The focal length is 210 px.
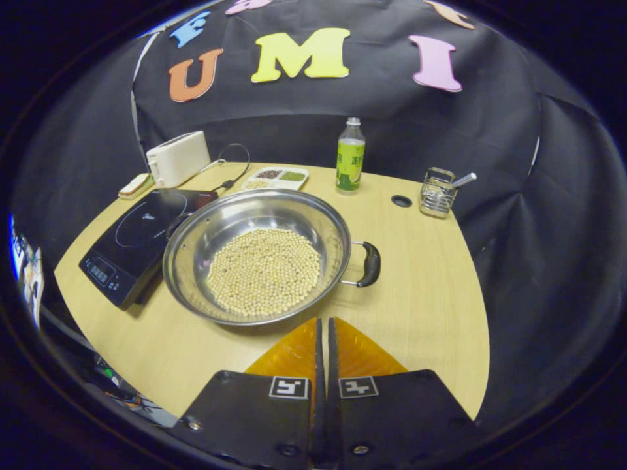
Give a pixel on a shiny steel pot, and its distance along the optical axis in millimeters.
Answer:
(258, 254), 318 millimeters

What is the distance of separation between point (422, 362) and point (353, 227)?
0.30 meters

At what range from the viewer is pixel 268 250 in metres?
0.33

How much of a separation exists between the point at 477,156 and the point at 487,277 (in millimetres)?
567

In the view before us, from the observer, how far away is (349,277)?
0.32 metres

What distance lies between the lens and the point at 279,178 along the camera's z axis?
545 mm

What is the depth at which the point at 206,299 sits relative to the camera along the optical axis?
0.24m

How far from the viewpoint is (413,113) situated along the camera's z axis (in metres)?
0.52

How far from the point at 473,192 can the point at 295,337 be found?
2.724 feet

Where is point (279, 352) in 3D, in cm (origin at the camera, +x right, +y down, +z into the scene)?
(-2.0, 7.4, 9.8)

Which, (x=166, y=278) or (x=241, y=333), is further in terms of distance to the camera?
(x=241, y=333)

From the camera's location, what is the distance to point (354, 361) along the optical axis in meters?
0.09

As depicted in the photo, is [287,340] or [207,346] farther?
[207,346]

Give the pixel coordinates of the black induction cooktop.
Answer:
[137,241]

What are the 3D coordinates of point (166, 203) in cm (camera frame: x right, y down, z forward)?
(-34.3, -8.6, 39.1)

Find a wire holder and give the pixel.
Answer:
[439,192]

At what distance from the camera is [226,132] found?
69.0 centimetres

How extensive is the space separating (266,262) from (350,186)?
11.80 inches

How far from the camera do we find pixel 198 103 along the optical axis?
596 millimetres

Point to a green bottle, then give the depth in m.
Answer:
(350, 156), 0.431 m

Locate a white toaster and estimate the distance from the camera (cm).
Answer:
(178,158), 50.8 cm

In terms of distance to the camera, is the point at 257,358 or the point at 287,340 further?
the point at 257,358

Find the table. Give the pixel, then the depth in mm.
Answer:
[424, 313], 255 mm
